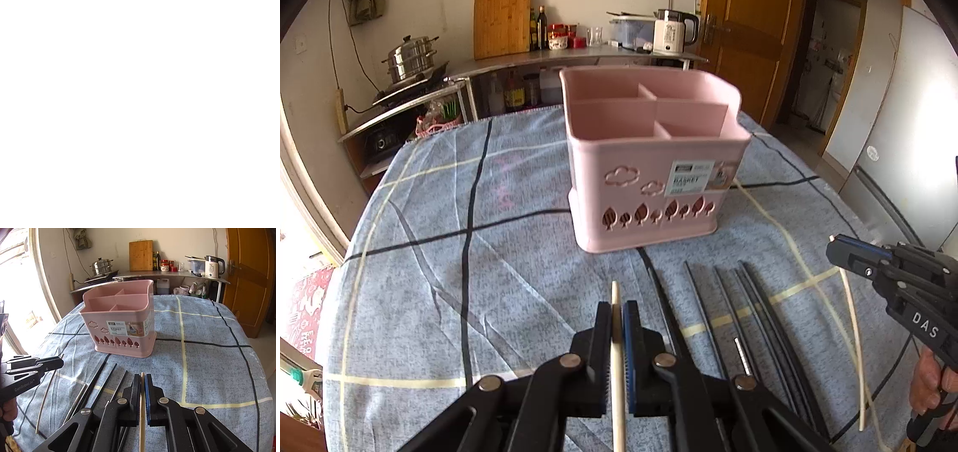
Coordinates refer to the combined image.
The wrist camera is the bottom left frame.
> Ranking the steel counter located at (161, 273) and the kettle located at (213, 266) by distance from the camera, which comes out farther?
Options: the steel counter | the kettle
the steel counter
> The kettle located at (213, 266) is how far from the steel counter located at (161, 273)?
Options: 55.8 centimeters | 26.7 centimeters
55.8 centimeters
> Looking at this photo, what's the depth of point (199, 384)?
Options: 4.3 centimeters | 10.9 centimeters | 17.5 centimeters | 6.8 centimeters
17.5 centimeters
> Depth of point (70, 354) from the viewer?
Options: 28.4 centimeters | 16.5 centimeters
28.4 centimeters
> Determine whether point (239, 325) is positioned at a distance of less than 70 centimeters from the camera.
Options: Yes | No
Yes
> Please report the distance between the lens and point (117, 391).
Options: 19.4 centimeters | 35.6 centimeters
19.4 centimeters
